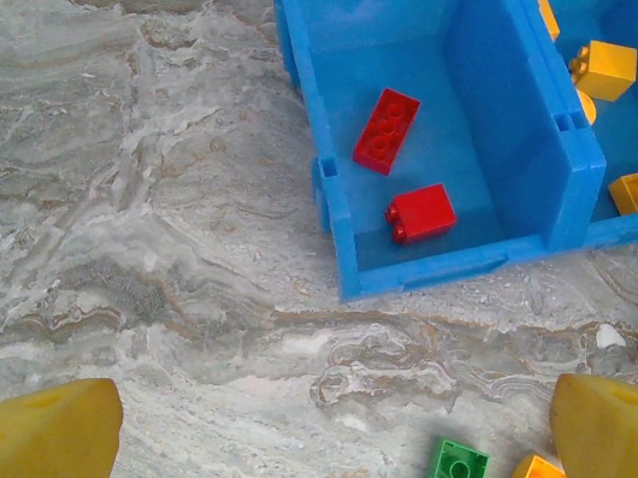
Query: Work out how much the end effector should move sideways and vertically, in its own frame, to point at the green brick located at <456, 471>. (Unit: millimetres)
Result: Move 83mm right and 208mm down.
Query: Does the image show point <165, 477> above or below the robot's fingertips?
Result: In the image, point <165, 477> is below the robot's fingertips.
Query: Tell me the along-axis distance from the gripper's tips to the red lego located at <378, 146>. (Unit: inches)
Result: Around 11.9in forward.
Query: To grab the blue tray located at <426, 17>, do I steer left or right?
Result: Going by the photo, right.
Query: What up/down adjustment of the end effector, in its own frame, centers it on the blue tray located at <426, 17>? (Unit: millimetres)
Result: Move 59mm up.
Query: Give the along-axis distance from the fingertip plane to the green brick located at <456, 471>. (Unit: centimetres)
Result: 14.2cm forward.
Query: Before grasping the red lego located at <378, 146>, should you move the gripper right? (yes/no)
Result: yes
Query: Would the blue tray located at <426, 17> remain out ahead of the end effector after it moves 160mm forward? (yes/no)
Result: yes
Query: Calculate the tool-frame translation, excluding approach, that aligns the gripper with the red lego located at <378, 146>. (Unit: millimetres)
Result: Go 36mm right and 35mm down.
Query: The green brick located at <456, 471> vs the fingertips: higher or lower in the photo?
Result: The green brick located at <456, 471> is lower in the photo.
